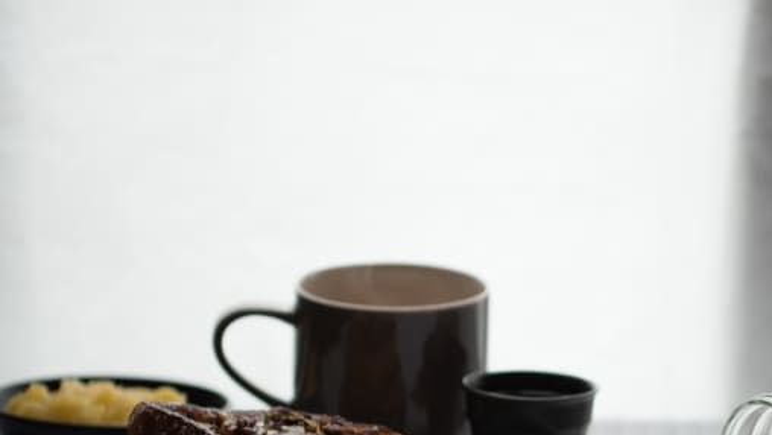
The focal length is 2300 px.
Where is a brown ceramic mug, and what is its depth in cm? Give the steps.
Location: (383, 350)
Opposite edges: (222, 317), (484, 368)
Size in the image = √((484 − 222)² + (368 − 317)²) = 267 px
Real size ≈ 14.6 cm
Distance = focal length × real size / size in the image = 2300 × 14.6 / 267 = 125.8 cm
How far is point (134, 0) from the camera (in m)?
1.638
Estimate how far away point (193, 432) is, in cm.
111.1
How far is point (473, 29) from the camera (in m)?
1.631
